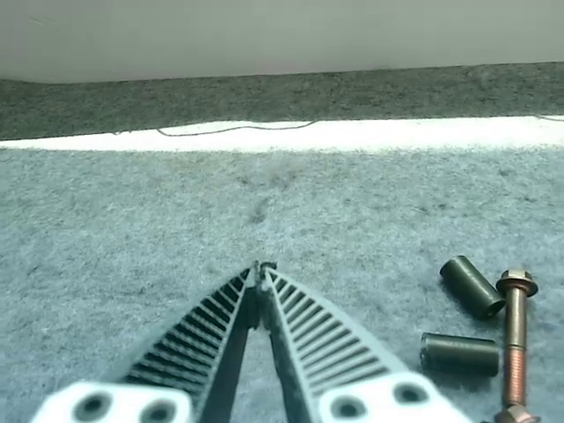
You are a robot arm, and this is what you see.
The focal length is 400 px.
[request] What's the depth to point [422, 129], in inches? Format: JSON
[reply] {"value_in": 13.8}
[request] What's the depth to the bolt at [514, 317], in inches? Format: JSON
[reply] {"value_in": 8.3}
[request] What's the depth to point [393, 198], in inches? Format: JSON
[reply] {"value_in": 11.6}
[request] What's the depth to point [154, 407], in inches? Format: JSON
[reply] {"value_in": 2.7}
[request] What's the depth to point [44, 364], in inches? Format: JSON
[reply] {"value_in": 9.1}
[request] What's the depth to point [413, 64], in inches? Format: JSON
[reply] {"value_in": 16.9}
